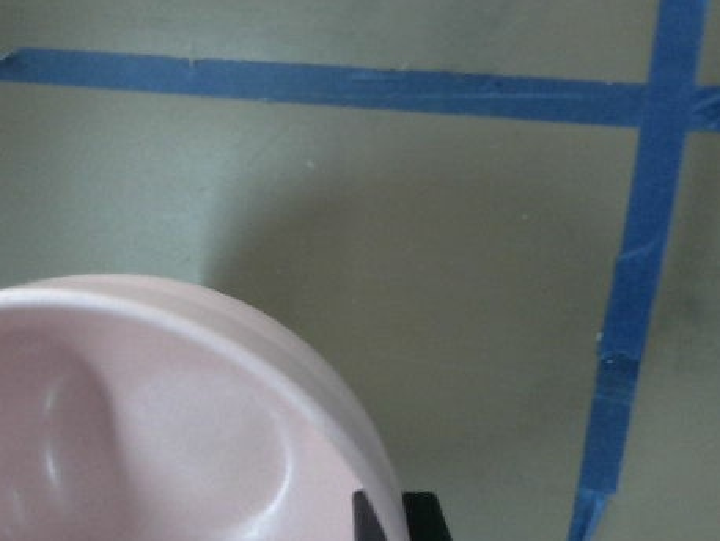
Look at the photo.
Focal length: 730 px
Q1. Depth of the spot at <231, 338> from the viewer in centimetres?
A1. 13.9 cm

Q2. Quick check: how far is the spot at <547, 228> from the spot at <326, 444> in centimetres?
A2. 7.5 cm

Q3. Need the closer of the spot at <547, 228> and the spot at <123, 242> to the camera.
A3. the spot at <547, 228>

Q4. What's the distance to the spot at <444, 444> from the camera position in centimetres?
A4. 20.2 cm

Q5. More than 50 cm between the camera and the spot at <469, 408>? (yes/no)
A5. no

Q6. Taking depth into account, what's the distance between the spot at <224, 404> and the spot at <444, 444> in centimetres?
A6. 6.2 cm

Q7. what is distance of the spot at <326, 444> to the camera
Measure in centimetres.
A7. 17.6 cm

